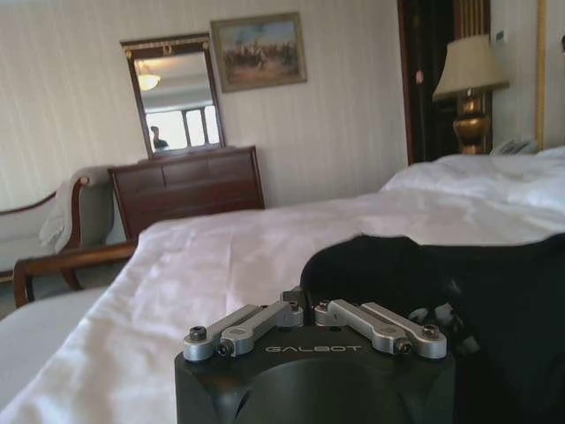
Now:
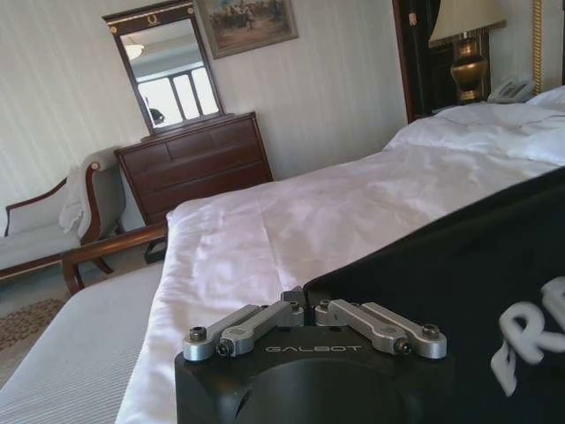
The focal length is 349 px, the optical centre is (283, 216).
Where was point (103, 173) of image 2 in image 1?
[93, 189]
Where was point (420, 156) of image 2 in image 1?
[414, 197]
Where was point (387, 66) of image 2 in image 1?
[392, 118]
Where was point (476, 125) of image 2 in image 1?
[475, 172]
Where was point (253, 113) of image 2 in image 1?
[254, 147]
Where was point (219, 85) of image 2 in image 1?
[224, 118]
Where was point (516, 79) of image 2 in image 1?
[518, 139]
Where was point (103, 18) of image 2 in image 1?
[120, 42]
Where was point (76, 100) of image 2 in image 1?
[80, 116]
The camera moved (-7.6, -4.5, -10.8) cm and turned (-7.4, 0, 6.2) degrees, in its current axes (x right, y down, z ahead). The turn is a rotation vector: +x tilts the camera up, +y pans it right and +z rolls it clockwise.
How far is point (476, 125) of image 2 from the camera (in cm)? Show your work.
In image 1: (475, 172)
Lens distortion: small
Corrected for the turn = (475, 172) rotated by (7.4, 0, -6.2) degrees = (472, 104)
Shift in y = 104 - 125 = -21 px
Pixels from centre = 104 - 216 = -112 px
Depth = (focal length * move down - pixels from centre * move ahead) / shift = (349 * (-4.5) - (-112) * (-10.8)) / (-21) = (-1570.5 - 1209.6) / (-21) = -2780.1 / (-21) = 132.4 cm
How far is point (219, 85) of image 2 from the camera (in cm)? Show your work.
In image 1: (224, 118)
Lens distortion: small
Corrected for the turn = (224, 118) rotated by (7.4, 0, -6.2) degrees = (208, 75)
Shift in x = 208 - 219 = -11 px
Pixels from centre = 208 - 283 = -75 px
Depth = (focal length * move right - pixels from centre * move ahead) / shift = (349 * (-7.6) - (-75) * (-10.8)) / (-11) = (-2652.4 - 810) / (-11) = -3462.4 / (-11) = 314.8 cm
